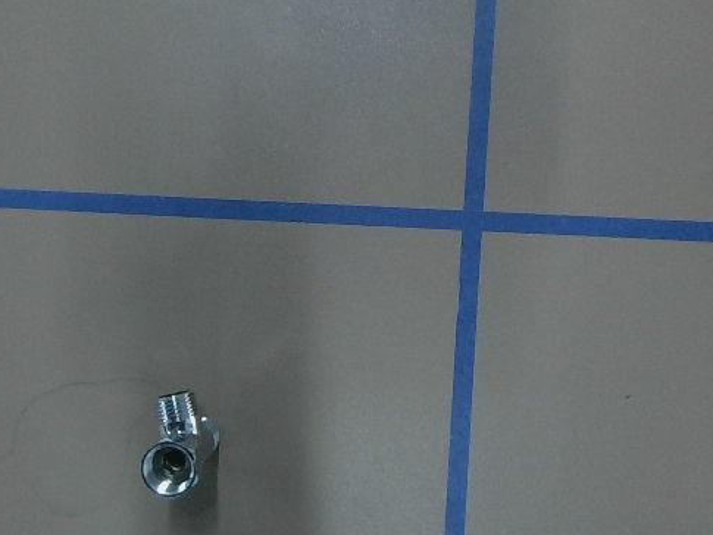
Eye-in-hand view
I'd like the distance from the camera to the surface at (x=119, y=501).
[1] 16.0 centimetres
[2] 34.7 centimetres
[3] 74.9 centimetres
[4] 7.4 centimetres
[2] 34.7 centimetres
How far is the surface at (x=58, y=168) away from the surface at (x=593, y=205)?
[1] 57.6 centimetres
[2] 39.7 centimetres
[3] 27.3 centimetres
[3] 27.3 centimetres
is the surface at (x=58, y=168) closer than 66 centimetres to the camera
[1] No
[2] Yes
[2] Yes
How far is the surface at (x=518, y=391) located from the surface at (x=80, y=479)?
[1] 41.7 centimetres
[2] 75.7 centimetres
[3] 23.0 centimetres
[3] 23.0 centimetres
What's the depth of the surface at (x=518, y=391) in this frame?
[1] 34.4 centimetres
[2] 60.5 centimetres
[1] 34.4 centimetres
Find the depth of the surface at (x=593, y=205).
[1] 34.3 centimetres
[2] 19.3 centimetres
[1] 34.3 centimetres
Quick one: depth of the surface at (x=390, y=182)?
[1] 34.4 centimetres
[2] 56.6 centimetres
[1] 34.4 centimetres
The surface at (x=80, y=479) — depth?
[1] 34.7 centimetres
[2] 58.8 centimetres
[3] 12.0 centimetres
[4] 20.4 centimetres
[1] 34.7 centimetres
